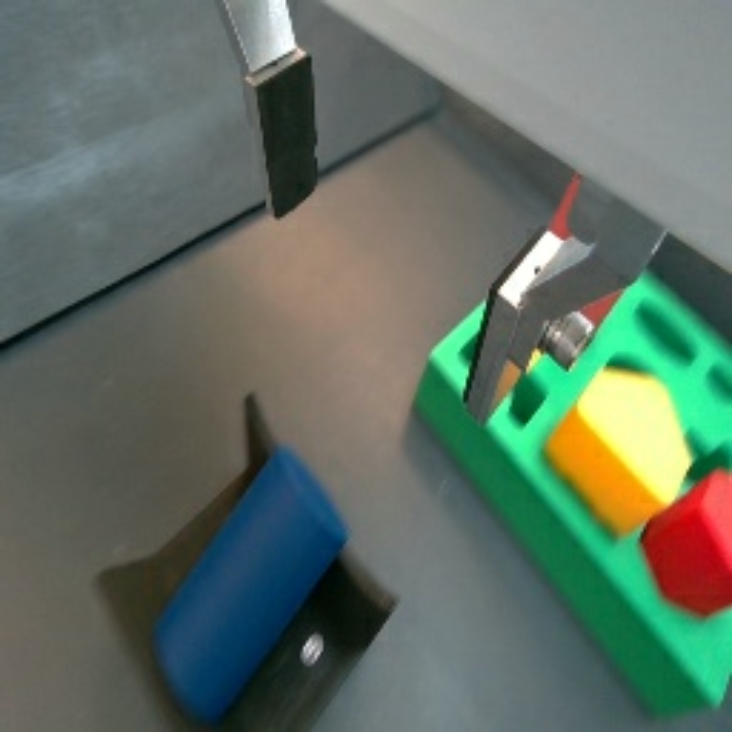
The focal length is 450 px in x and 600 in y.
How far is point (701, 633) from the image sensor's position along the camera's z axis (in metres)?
0.27

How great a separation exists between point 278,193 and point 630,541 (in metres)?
0.28

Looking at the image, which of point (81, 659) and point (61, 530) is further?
point (61, 530)

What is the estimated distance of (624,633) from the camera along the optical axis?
11.17 inches

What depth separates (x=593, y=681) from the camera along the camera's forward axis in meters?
0.29

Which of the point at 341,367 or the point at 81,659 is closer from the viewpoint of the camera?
the point at 81,659

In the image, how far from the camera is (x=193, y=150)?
15.45 inches

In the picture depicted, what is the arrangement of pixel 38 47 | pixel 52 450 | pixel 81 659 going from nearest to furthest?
pixel 81 659, pixel 52 450, pixel 38 47

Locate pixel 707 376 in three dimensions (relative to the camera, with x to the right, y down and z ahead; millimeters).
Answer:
(308, 7, 389)

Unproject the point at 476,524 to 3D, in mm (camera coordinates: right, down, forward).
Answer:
(88, 88, 330)

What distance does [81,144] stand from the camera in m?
0.34

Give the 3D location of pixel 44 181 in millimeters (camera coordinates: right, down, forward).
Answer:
(-234, -103, 330)

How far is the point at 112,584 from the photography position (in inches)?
9.39

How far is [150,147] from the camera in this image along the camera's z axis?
1.221 feet

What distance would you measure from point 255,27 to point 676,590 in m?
0.31

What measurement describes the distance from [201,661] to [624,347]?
357mm

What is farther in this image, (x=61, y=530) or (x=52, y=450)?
(x=52, y=450)

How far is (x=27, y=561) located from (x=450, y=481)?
28.2 cm

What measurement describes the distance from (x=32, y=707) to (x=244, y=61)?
271mm

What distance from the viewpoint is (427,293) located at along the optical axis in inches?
16.83

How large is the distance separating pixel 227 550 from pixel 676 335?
1.318ft

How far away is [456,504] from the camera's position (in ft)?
1.10

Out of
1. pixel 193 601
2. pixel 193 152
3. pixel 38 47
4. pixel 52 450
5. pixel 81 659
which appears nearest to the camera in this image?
pixel 193 601
